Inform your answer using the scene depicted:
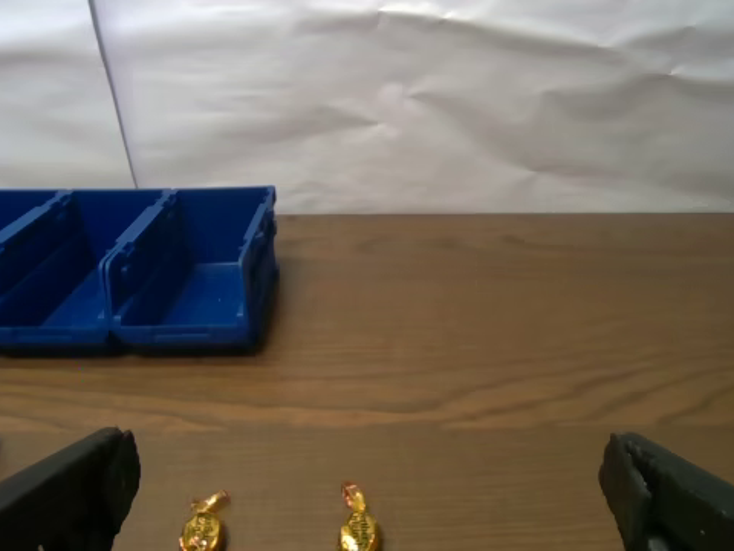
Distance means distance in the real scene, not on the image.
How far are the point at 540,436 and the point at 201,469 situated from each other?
208mm

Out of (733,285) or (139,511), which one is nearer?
(139,511)

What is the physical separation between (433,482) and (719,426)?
0.628 feet

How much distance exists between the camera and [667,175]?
592mm

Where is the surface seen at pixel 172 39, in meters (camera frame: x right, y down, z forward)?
(-0.201, -0.244, 0.520)

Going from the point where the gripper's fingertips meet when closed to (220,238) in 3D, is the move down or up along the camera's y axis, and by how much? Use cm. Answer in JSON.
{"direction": "up", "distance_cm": 6.8}

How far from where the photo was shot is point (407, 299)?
0.453 m

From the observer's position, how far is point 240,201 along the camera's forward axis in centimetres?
47.3

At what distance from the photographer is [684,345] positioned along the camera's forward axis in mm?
388

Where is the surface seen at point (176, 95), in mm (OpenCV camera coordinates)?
(-207, -195, 547)

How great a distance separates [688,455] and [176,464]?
0.307 meters

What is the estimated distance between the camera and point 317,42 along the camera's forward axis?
1.703ft

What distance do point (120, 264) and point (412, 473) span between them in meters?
0.249

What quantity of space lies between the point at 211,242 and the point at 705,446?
43.0 cm

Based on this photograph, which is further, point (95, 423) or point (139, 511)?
point (95, 423)

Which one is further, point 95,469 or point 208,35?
point 208,35

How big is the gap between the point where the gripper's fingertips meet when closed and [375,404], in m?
0.245

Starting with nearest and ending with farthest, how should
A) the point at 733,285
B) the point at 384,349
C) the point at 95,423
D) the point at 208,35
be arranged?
the point at 95,423 < the point at 384,349 < the point at 733,285 < the point at 208,35

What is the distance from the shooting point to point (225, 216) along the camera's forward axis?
480 millimetres

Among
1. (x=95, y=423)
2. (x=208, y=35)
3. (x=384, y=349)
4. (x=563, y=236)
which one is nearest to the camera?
(x=95, y=423)

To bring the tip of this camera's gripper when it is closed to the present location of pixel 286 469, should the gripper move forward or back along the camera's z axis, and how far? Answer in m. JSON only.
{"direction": "forward", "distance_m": 0.194}

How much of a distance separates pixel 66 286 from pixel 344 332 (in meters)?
0.263

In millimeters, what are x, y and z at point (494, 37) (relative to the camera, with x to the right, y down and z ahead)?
(132, -246, 515)

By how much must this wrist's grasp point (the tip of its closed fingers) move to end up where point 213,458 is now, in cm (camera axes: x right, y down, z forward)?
(-9.4, 7.9, 20.2)

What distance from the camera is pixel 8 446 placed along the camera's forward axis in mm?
313

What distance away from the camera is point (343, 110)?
554 mm

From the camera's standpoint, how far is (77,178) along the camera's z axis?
23.52 inches
